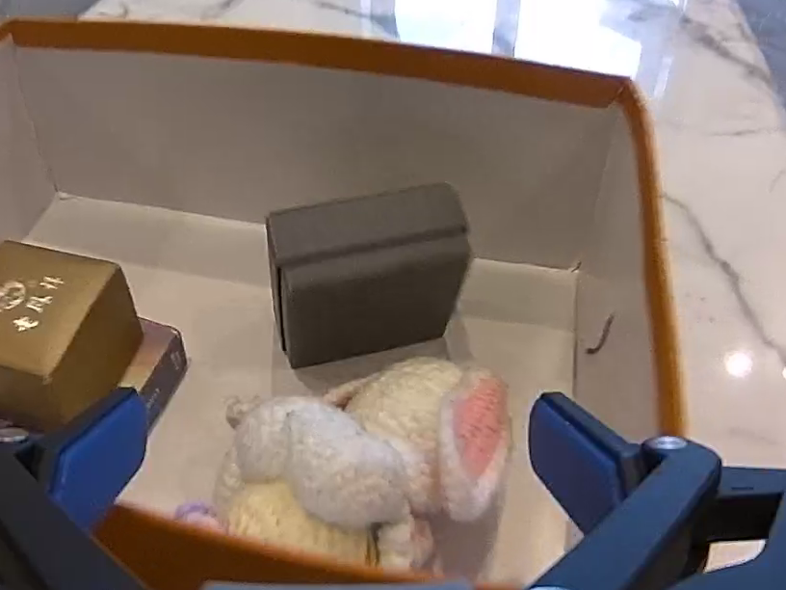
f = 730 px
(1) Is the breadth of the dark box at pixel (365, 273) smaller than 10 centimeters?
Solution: yes
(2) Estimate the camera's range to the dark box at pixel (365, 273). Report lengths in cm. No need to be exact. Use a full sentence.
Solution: Seen from the camera, the dark box at pixel (365, 273) lies at a depth of 27 centimeters.
